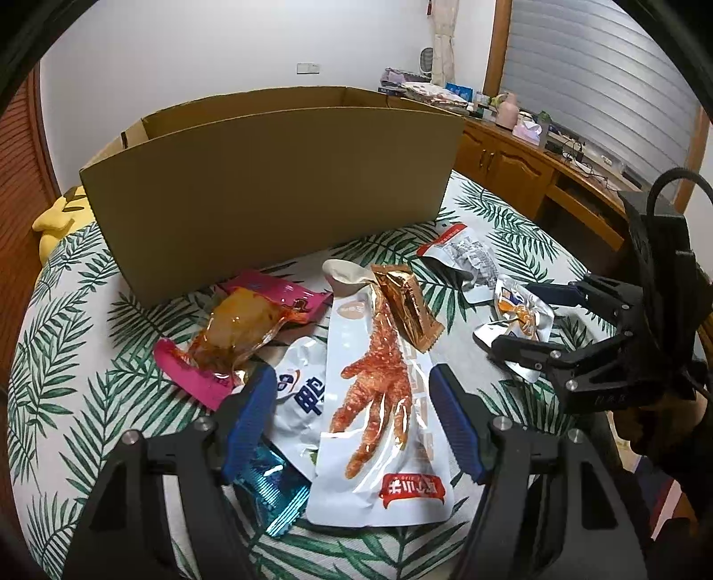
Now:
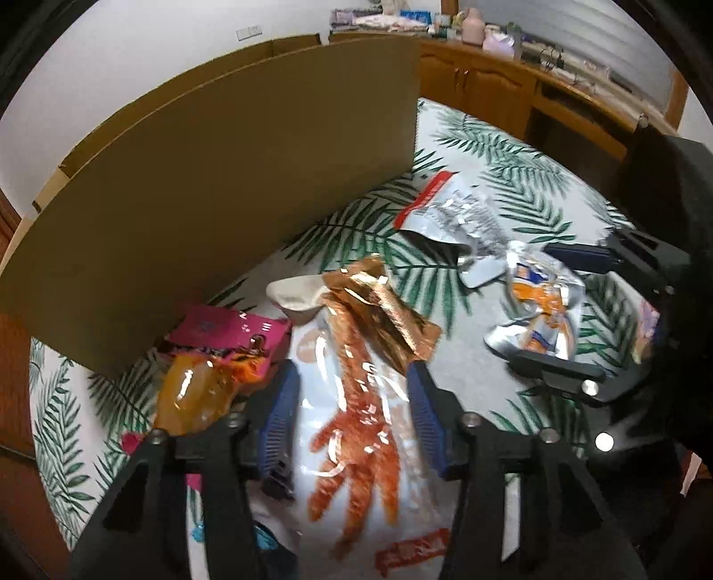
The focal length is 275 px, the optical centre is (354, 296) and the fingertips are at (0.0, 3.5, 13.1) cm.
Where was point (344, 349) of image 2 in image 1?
[377, 316]
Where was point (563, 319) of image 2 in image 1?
[535, 331]
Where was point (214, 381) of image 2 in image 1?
[268, 312]
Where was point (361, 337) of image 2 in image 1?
[390, 311]
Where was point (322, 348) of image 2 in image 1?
[359, 312]
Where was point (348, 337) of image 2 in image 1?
[382, 308]
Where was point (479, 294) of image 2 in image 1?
[474, 310]
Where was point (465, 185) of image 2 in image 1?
[475, 236]
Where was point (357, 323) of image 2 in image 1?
[388, 301]
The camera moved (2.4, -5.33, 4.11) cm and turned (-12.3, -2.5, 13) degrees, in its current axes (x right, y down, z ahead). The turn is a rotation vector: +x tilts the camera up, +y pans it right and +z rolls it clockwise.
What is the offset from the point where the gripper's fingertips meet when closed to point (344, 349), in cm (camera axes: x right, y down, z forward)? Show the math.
Same point in image 1: (377, 316)
Lens distortion: small
With the camera's turn undone = (377, 316) rotated by (12.3, 2.5, -13) degrees = (387, 250)
Disparity in y = 250 - 349 = -99 px
Pixels from centre = 250 - 296 = -46 px
Depth = (focal length · move down - pixels from centre · move ahead) / disparity = (275 · (-5.33) - (-46) · 4.11) / (-99) = (-1465.75 - (-189.06)) / (-99) = -1276.69 / (-99) = 12.9 cm
Right of the camera = (x - centre x) · depth / focal length = (344 - 354) · 12.9 / 275 = -0.5 cm
Down from the camera = (y - centre y) · depth / focal length = (349 - 296) · 12.9 / 275 = 2.5 cm
From the fingertips = (right, down, depth) - fingertips = (-0.5, 2.5, 12.9) - (0.0, 3.5, 13.1) = (-0.5, -1.0, -0.2) cm
Between the fingers? yes
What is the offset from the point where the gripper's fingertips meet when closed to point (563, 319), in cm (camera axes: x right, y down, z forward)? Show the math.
Same point in image 1: (535, 331)
Lens distortion: too large to triangulate
Estimated depth ≈ 12.8 cm
Right of the camera ≈ 12.5 cm
Down from the camera ≈ 1.4 cm
From the fingertips = (right, down, depth) - fingertips = (12.5, 1.4, 12.8) - (0.0, 3.5, 13.1) = (12.5, -2.1, -0.3) cm
Between the fingers? no
